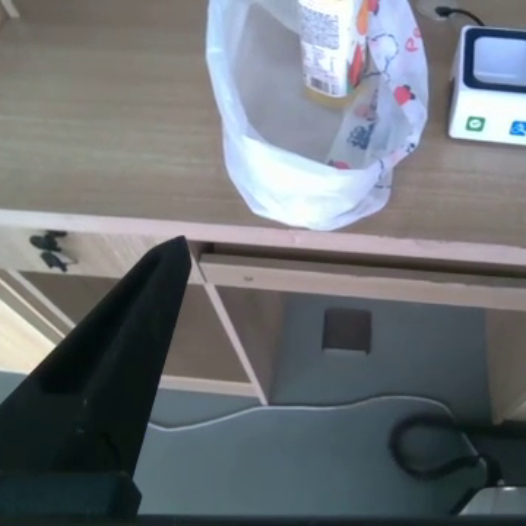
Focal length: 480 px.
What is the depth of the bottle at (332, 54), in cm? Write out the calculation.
Physical size: about 7.0 cm
Opposite edges: (303, 54), (367, 54)
Size in pixels = 367 - 303 = 64 px
Depth = focal length * physical size / size in pixels = 480 * 7.0 / 64 = 52.5 cm
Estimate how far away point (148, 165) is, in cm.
50.1
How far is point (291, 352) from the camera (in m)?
1.149
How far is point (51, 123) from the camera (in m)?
0.538
